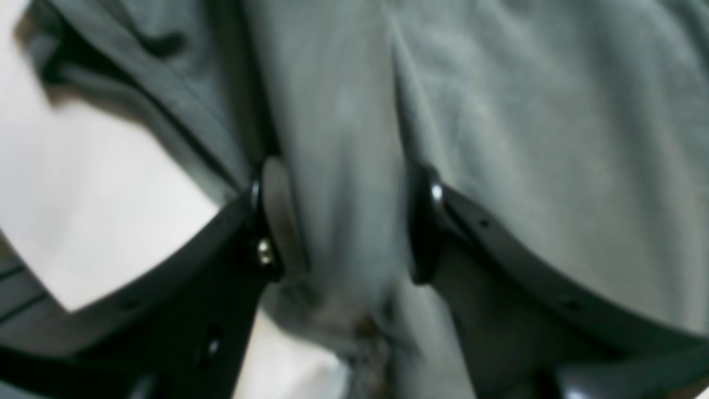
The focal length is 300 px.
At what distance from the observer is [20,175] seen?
12.8cm

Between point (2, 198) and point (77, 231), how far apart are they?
0.105 ft

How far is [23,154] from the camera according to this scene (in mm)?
127

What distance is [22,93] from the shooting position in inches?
4.91

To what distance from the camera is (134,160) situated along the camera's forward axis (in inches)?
5.32

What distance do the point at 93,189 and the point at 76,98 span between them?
4.0 centimetres

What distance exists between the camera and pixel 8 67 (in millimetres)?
122

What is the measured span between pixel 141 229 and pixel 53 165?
0.044 meters

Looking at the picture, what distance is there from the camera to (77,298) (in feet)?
0.433

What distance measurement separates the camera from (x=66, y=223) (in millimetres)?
133

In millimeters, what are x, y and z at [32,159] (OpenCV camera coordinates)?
(-139, -17, 128)

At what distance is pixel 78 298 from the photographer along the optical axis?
132 millimetres

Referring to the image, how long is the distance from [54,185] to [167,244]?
2.10 inches

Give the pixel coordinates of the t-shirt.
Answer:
(554,110)

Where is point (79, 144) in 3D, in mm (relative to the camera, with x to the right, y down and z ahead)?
(-120, -24, 131)
